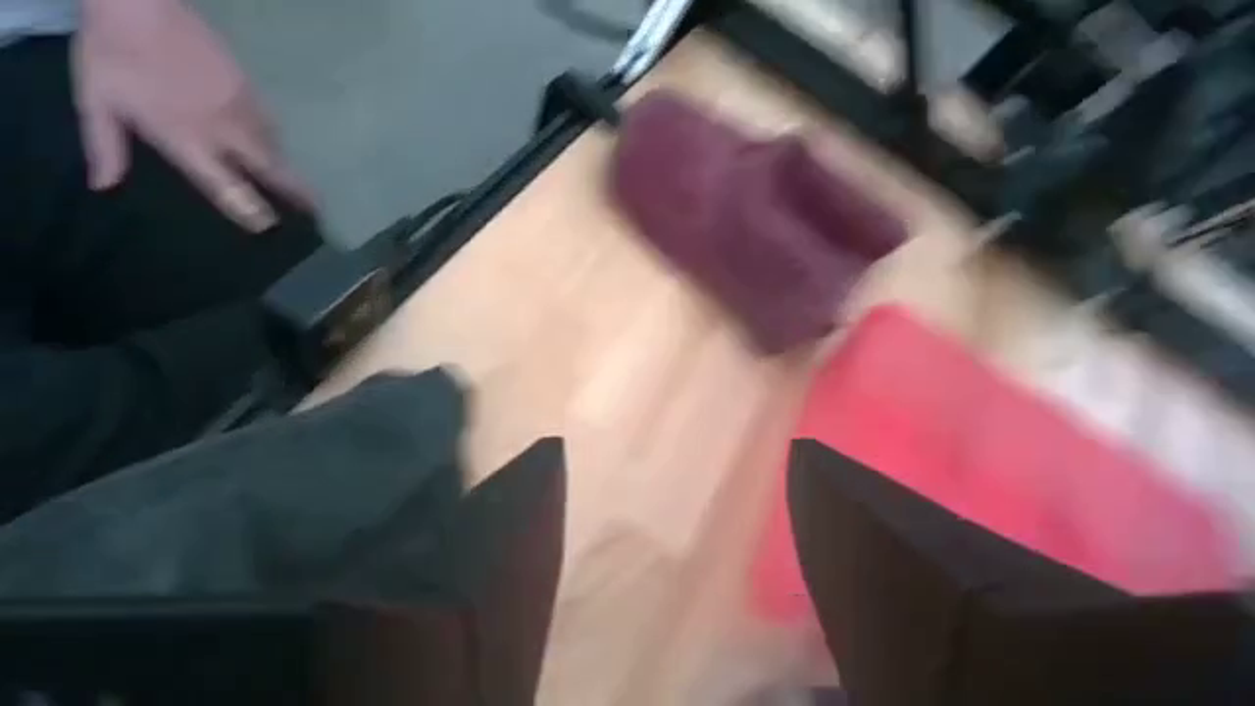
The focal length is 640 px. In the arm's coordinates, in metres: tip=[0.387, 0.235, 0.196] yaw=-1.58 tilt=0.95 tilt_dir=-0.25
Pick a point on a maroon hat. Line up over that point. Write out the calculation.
Maroon hat: pixel (752, 216)
Spot straight below the gripper: (498, 636)
Error right in the picture: about 0.123 m
Error up in the picture: about 0.237 m
Picture right, in the arm's axes = (cos(yaw), sin(yaw)) = (cos(-1.58), sin(-1.58)) = (-0.009, -1.000)
Picture up, in the arm's axes = (-sin(yaw), cos(yaw)) = (1.000, -0.009)
Move = error right * picture right + error up * picture up = 0.123 * (-0.009, -1.000) + 0.237 * (1.000, -0.009) = (0.236, -0.125) m
Goal = tip + move = (0.387, 0.235) + (0.236, -0.125) = (0.623, 0.110) m
Distance to move = sqrt(0.236^2 + (-0.125)^2) = 0.267 m
Lined up before moving (within 0.02 m)? 0.267 >= 0.02, so no
